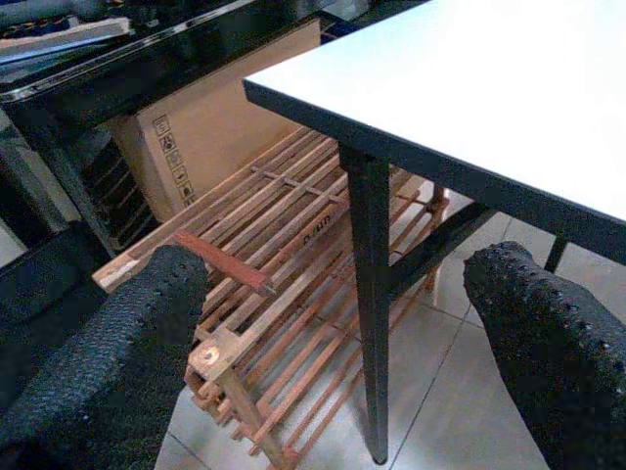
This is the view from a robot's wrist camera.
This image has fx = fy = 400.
Could you check if pixel (530, 355) is closer to the camera than 5 in? yep
Please report the distance between the lens and pixel (368, 391). Use inches. Round it. Just the number. 22
Who is nearer to the camera, pixel (522, 284) or pixel (311, 376)? pixel (522, 284)
